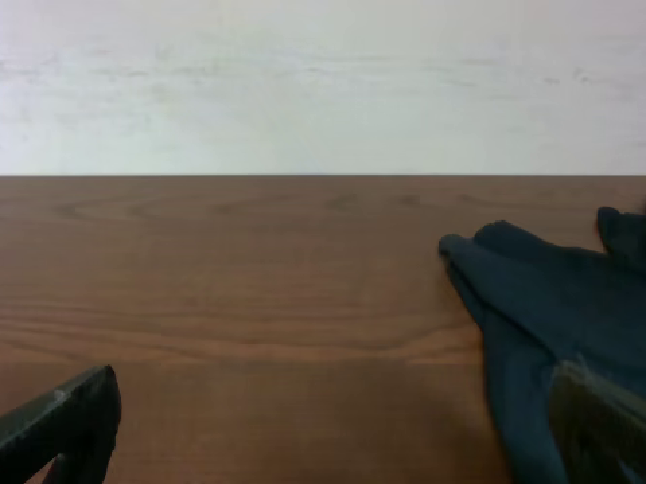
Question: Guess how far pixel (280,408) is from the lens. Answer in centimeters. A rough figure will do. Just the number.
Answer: 29

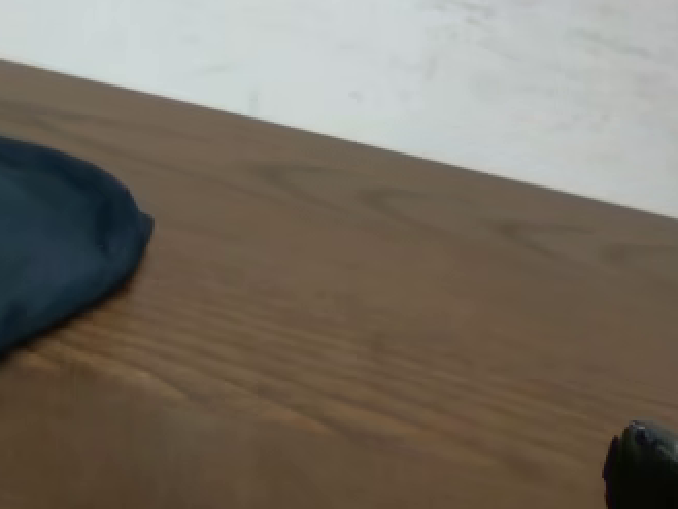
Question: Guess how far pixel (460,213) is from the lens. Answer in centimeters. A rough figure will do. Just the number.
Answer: 56

